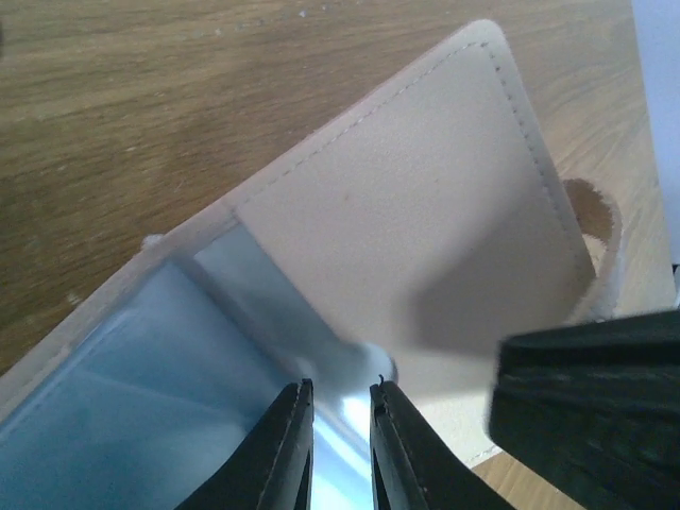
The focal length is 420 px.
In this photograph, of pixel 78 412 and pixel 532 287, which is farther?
pixel 532 287

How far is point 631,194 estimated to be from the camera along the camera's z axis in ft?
1.09

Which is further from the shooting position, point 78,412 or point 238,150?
point 238,150

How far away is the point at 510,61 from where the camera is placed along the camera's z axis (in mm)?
75

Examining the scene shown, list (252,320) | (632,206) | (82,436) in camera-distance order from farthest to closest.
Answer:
1. (632,206)
2. (252,320)
3. (82,436)

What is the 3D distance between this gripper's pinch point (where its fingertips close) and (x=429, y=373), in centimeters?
2.4

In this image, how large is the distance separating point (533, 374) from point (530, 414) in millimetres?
12

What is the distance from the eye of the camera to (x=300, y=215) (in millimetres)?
80

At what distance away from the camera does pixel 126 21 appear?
0.09 metres

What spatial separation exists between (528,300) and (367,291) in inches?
1.53

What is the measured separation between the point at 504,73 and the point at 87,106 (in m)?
0.08

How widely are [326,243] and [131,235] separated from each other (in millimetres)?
40

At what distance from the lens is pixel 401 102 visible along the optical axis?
7.5cm

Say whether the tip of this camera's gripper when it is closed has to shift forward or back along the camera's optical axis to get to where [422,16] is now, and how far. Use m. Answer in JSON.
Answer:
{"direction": "forward", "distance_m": 0.058}

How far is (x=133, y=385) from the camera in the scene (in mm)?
75

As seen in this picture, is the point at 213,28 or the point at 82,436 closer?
the point at 82,436

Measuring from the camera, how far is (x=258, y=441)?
6.7cm

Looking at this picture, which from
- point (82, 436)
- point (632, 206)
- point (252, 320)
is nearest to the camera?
point (82, 436)

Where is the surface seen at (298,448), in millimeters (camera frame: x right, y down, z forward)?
(-8, 36, 80)

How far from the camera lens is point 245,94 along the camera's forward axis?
4.07 inches

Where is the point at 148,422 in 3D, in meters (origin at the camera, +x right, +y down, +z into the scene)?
(-0.035, 0.030, 0.076)

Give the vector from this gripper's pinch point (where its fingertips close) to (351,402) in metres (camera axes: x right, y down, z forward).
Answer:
(0.002, 0.001, 0.008)

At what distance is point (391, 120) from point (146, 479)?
7.9 cm

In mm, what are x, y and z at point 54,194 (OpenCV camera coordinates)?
(-52, -12, 76)

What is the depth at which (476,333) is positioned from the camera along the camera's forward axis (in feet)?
0.33

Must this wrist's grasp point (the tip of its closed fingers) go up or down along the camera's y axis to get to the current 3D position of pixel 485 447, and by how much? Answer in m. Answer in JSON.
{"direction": "down", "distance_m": 0.018}
